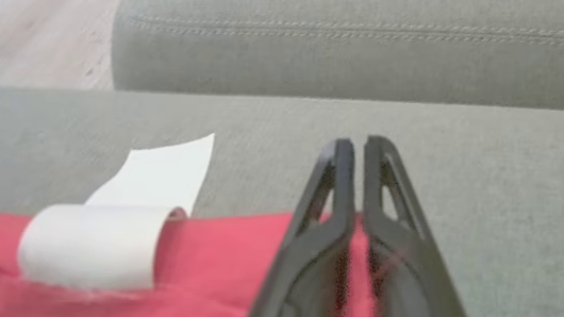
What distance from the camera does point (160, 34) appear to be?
17.57 inches

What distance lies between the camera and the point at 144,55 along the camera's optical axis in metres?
0.46

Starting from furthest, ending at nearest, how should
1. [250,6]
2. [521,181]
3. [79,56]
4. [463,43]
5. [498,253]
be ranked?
[79,56], [250,6], [463,43], [521,181], [498,253]

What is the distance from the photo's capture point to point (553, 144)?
248mm

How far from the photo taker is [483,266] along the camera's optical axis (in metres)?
0.20

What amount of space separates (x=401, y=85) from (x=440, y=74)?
3.0 cm

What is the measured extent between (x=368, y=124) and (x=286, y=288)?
0.704 feet

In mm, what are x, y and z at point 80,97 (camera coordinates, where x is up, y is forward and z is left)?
(40, 348, 126)

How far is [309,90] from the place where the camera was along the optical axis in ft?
1.36

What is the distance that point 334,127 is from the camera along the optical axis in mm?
282

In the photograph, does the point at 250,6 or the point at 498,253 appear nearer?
the point at 498,253

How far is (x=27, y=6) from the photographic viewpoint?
47.01 inches

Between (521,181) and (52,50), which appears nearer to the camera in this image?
(521,181)

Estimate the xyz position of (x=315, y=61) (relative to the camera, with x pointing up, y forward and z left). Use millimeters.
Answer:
(76, 406, -26)

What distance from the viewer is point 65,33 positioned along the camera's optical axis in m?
1.09

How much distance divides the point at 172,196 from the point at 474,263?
0.432ft

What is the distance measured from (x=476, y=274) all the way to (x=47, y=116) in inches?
10.31

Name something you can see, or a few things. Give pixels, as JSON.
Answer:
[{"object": "curled white label tag", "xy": [90, 245]}]
